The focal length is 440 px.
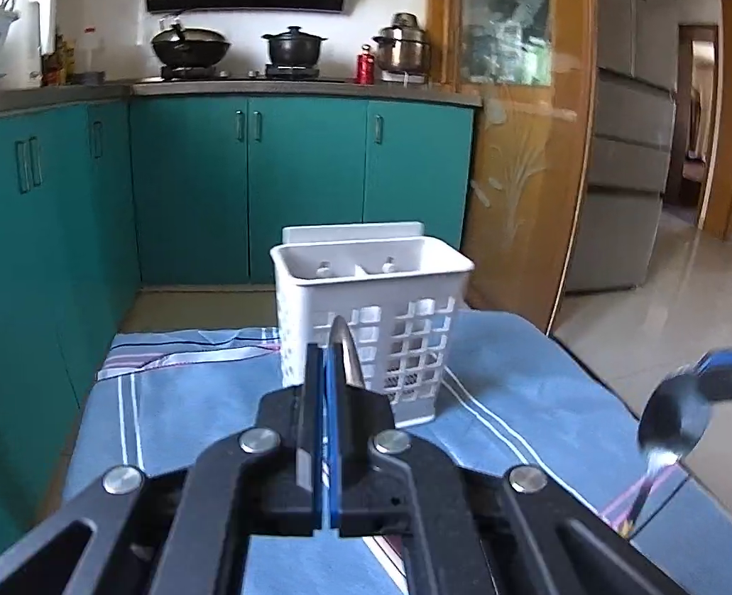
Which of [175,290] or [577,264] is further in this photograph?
[577,264]

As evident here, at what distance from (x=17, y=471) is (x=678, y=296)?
104.85 inches

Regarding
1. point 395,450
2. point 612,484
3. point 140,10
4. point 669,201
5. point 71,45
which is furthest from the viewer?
point 669,201

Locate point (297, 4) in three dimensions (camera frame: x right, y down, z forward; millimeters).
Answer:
(-270, -1248, 1551)

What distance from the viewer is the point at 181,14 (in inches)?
57.91

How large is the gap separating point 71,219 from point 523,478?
1.071m

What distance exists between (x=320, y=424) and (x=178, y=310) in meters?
1.479

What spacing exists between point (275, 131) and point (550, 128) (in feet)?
2.939

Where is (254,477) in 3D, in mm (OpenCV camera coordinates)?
(-20, 35, 76)

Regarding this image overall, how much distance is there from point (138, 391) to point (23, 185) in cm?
54.7

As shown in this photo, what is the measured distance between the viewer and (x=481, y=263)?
1.632 meters

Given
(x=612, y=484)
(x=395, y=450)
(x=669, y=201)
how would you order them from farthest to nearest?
(x=669, y=201), (x=612, y=484), (x=395, y=450)

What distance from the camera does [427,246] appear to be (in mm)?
374

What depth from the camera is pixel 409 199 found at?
5.266 feet

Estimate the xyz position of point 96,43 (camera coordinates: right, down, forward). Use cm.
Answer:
(-97.8, -90.9, 116.9)

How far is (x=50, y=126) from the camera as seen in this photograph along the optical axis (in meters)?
0.679

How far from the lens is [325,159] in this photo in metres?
1.463

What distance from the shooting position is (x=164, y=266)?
1.490 meters

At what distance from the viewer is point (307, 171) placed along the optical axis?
4.813ft

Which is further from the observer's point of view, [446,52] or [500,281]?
[446,52]

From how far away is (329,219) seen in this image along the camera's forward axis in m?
1.569

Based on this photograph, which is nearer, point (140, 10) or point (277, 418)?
point (277, 418)

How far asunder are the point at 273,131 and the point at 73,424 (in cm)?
109.8
